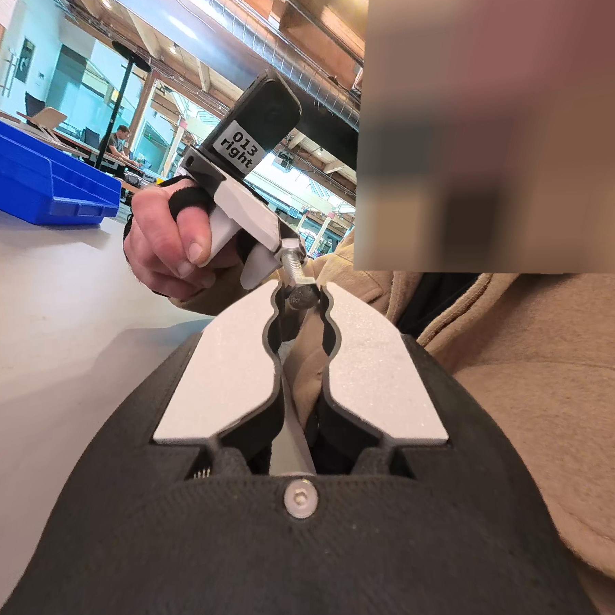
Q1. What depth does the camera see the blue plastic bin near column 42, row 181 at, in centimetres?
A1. 39.6 centimetres

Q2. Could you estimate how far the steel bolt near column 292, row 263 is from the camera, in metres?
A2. 0.151 metres

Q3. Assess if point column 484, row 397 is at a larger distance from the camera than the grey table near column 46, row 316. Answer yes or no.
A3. no

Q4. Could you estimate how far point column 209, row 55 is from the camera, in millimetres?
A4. 3557 millimetres

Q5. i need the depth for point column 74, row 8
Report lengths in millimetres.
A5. 4929 millimetres

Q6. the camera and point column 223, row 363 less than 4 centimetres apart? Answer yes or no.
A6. no

